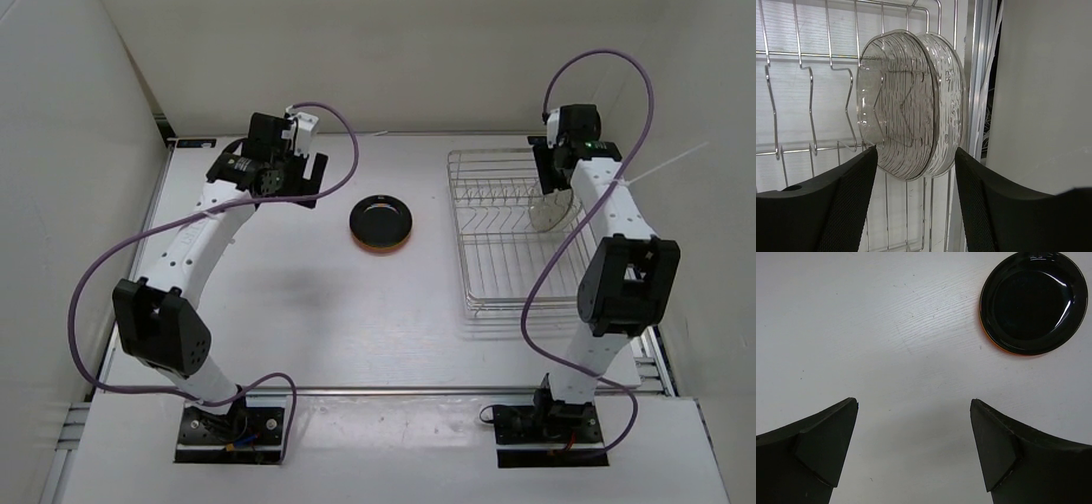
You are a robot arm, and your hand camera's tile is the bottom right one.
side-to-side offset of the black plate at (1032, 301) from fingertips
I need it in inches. right by 6.8
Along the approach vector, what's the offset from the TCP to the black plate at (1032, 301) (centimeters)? 20.7
